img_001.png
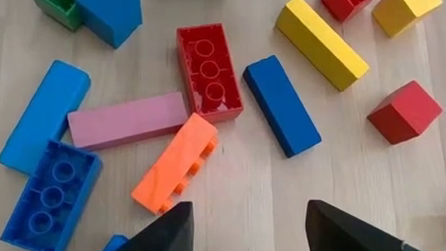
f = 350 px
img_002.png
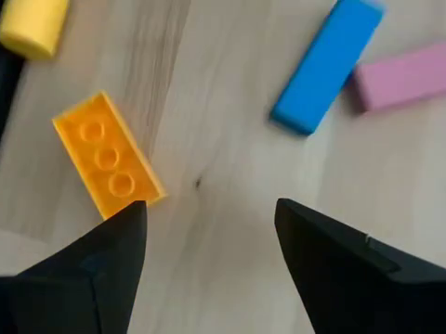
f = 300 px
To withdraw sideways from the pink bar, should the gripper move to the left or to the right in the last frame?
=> Left.
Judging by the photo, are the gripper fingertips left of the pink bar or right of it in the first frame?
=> Right.
